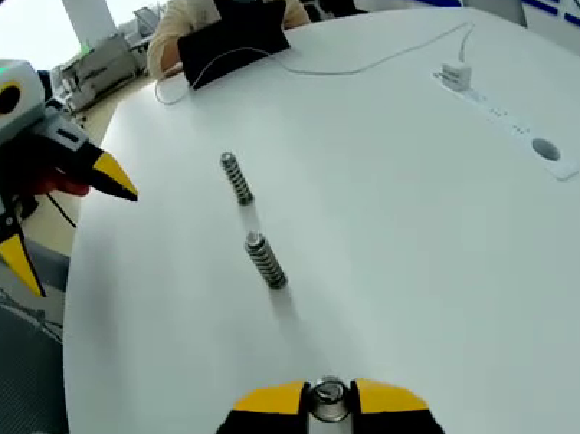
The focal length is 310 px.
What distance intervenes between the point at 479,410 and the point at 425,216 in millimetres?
164

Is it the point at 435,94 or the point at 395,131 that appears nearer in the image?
the point at 395,131

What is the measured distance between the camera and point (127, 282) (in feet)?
0.897

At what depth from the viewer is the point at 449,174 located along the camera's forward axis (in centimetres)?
26.5

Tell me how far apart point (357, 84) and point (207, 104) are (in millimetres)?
250

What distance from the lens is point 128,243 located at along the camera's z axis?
309 mm

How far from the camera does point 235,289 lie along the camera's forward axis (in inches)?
9.41

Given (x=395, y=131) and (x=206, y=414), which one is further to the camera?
(x=395, y=131)

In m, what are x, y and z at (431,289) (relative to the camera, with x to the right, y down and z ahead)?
(0.102, 0.053, 0.199)

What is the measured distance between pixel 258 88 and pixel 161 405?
46.3 centimetres

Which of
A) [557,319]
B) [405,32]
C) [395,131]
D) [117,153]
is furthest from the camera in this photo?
[405,32]

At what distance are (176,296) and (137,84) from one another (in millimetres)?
4198

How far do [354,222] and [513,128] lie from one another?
0.252 m

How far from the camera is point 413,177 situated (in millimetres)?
273

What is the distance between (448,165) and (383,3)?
3575mm

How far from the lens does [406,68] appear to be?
430 millimetres

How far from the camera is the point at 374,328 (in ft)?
0.630

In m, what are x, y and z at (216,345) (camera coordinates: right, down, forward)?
(-0.058, 0.096, 0.211)

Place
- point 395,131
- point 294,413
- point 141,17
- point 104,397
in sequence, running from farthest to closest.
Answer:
1. point 141,17
2. point 395,131
3. point 104,397
4. point 294,413

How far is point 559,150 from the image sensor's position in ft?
0.835

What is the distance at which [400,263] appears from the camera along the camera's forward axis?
0.717 feet

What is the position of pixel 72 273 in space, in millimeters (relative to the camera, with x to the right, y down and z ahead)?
(-277, 63, 306)

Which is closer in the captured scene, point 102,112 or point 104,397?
point 104,397
